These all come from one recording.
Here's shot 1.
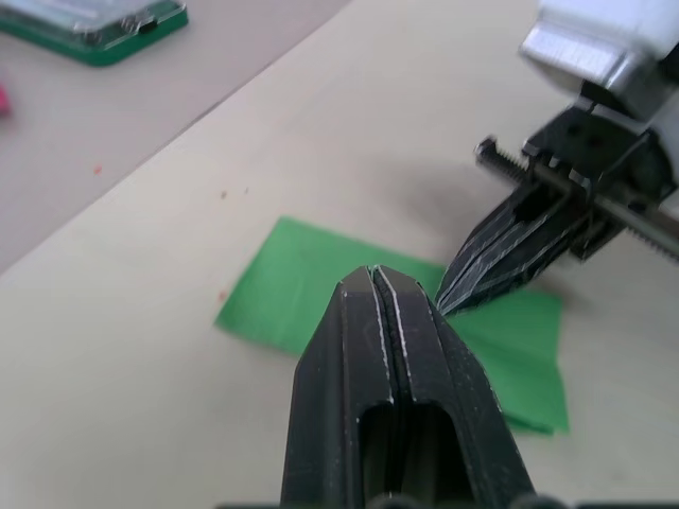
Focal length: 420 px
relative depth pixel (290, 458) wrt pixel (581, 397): -0.112 metres
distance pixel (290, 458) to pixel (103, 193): 0.238 metres
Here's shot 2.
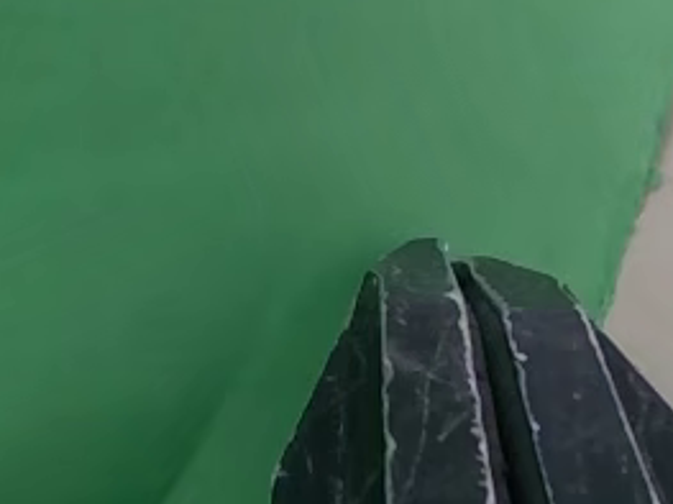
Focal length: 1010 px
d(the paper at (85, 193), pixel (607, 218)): 0.060 metres
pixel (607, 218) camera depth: 0.120 metres
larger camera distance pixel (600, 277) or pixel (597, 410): pixel (600, 277)
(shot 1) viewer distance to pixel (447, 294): 0.186 metres
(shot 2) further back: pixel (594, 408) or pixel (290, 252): pixel (290, 252)
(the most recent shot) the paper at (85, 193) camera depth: 0.106 metres
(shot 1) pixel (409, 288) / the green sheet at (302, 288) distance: 0.124 metres
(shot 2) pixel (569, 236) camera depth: 0.116 metres
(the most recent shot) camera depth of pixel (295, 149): 0.110 metres
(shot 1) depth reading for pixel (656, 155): 0.165 metres
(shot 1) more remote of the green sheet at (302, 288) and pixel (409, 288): the green sheet at (302, 288)
